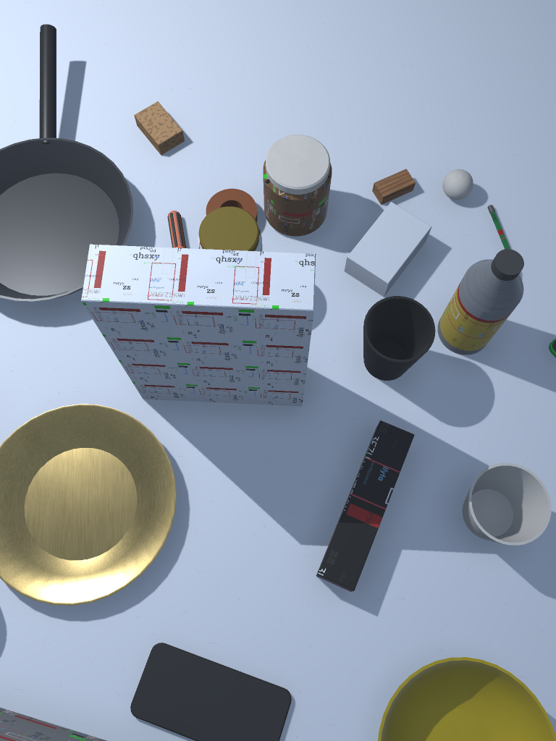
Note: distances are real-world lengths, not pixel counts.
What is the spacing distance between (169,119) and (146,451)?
46.6 centimetres

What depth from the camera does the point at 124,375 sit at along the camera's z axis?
862 mm

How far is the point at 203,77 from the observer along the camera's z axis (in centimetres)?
101.4

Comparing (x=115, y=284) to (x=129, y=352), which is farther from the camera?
(x=129, y=352)

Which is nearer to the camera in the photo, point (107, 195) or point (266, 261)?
point (266, 261)

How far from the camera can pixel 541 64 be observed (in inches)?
40.27

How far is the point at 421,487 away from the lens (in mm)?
817

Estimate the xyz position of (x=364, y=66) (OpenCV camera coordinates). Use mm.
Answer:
(127, -449, 1021)

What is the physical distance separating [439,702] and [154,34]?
977mm

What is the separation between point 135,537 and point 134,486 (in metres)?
0.06

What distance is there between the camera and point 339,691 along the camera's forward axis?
74.5cm

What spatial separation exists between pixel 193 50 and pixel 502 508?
0.78m

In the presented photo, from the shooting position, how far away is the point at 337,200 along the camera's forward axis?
3.102ft

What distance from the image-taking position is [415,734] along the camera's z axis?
72.7 centimetres

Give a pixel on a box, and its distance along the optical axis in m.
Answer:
(205, 320), 0.610 m

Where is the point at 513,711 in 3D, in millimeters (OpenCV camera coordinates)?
(245, 354, 719)

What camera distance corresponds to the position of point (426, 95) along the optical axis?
1.00m

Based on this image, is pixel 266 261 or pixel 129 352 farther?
pixel 129 352
